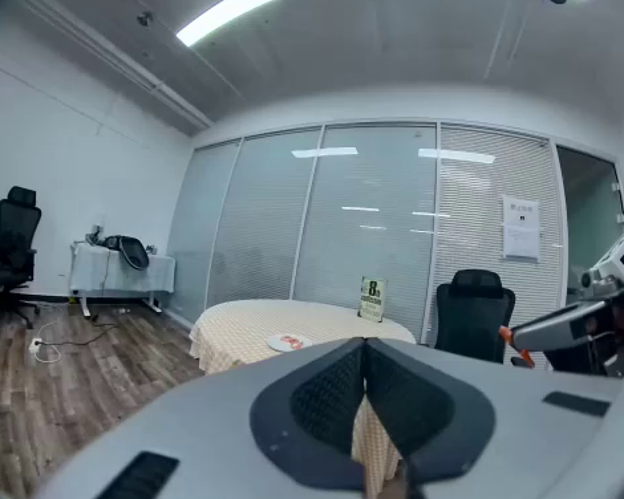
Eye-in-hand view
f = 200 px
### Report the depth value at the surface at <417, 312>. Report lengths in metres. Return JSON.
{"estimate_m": 1.272}

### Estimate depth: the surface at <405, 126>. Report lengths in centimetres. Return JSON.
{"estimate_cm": 148.2}

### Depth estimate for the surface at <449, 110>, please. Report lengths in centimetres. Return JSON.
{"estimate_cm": 131.2}

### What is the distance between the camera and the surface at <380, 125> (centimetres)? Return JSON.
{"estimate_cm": 158.3}

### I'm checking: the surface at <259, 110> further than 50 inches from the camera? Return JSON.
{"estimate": true}

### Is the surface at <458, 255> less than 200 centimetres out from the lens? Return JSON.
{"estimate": true}

